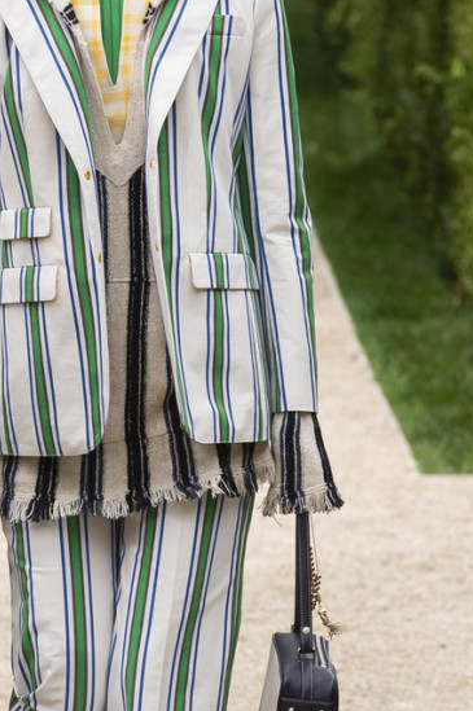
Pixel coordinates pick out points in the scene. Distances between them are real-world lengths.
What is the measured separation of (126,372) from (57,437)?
15 centimetres

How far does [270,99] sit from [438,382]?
26.2 ft

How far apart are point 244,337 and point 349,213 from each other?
1281 centimetres

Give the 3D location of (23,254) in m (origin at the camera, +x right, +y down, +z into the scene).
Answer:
(-0.28, -0.13, 5.89)

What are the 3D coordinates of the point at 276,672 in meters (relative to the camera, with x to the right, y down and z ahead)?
(0.05, 0.42, 5.92)

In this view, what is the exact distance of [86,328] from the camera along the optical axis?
5869 millimetres

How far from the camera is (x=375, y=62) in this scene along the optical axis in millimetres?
19439

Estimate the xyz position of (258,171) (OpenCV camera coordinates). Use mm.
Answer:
(29, -245, 6001)

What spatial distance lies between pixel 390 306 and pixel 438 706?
691 cm

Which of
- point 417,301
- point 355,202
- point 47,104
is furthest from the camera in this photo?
point 355,202

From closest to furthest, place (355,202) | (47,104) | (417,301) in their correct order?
(47,104) → (417,301) → (355,202)

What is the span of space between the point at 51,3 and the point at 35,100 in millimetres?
132

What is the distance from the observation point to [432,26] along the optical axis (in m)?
16.8

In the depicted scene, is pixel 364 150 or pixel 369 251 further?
pixel 364 150

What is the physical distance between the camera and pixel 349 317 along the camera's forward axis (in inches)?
608

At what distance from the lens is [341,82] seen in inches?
964

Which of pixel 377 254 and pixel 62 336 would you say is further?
pixel 377 254

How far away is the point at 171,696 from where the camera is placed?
5.98m

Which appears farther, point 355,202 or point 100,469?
point 355,202

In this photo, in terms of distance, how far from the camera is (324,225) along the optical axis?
18.2 meters

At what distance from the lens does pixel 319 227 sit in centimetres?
1800

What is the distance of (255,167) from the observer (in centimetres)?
600

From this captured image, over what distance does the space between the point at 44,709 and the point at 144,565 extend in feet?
0.80
